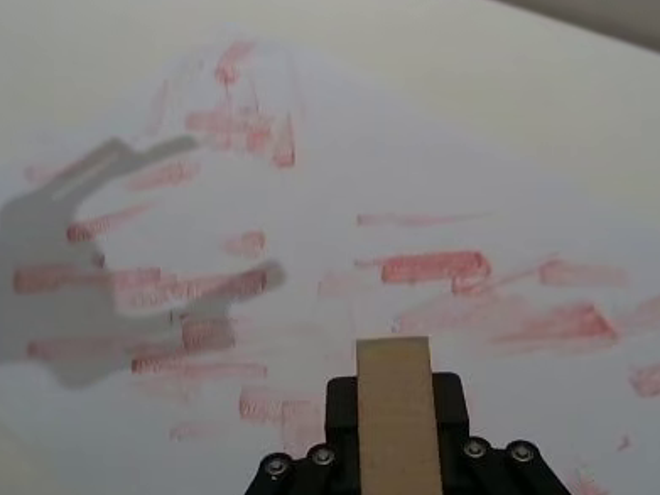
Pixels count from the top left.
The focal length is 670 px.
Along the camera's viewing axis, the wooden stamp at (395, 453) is 0.141 m out.
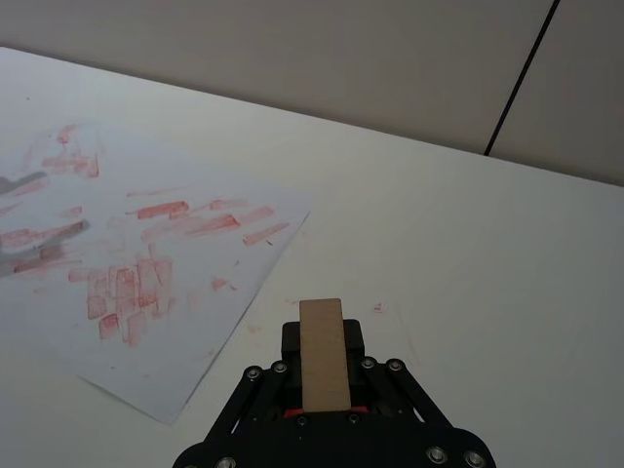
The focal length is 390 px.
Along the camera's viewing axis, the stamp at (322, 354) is 0.143 m out.
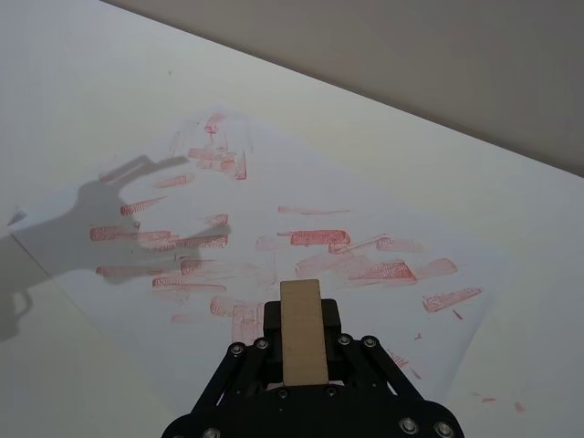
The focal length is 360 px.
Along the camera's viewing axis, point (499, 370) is 0.204 m out.
